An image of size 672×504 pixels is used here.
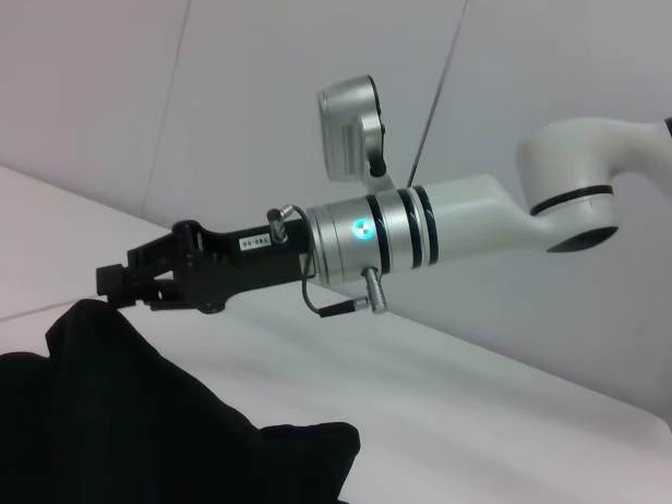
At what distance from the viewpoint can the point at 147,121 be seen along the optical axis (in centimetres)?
94.1

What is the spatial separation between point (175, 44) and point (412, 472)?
26.47 inches

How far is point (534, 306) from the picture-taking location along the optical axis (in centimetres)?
82.0

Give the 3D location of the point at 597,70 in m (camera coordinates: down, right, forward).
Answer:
(-0.206, 0.295, 0.761)

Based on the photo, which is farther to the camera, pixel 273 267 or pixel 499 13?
pixel 499 13

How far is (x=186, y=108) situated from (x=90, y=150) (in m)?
0.17

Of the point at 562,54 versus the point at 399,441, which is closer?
the point at 399,441

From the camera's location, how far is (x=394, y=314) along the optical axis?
34.34 inches

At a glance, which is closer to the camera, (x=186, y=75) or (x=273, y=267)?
(x=273, y=267)

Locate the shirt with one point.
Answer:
[121, 423]

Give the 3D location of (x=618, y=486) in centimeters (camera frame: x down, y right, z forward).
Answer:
(19.4, 23.4, 55.8)

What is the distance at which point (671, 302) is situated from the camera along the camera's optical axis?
0.77 metres

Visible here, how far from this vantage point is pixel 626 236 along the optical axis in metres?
0.78

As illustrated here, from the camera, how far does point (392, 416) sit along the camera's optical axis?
0.56m

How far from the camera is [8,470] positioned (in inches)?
13.81

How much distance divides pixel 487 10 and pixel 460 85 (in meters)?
0.09

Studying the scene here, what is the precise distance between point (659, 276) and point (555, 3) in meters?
0.33

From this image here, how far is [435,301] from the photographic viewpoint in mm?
857
